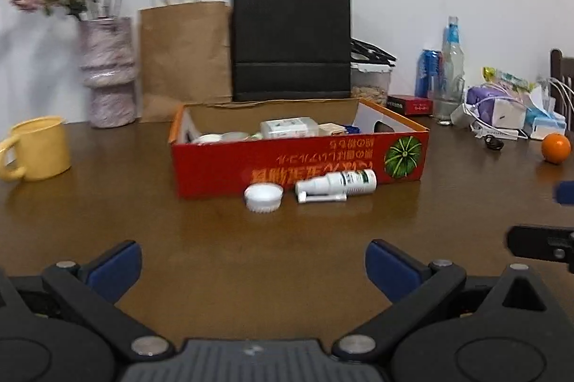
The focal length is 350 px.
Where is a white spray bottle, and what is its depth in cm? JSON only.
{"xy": [336, 186], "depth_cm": 39.9}
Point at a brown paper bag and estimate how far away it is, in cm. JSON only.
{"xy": [186, 58], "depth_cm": 75.0}
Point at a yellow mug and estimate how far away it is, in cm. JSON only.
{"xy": [34, 149], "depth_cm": 45.0}
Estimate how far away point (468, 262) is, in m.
0.277
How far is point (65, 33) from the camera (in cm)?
75.9
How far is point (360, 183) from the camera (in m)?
0.404
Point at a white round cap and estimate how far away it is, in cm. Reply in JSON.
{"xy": [264, 197], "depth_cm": 38.3}
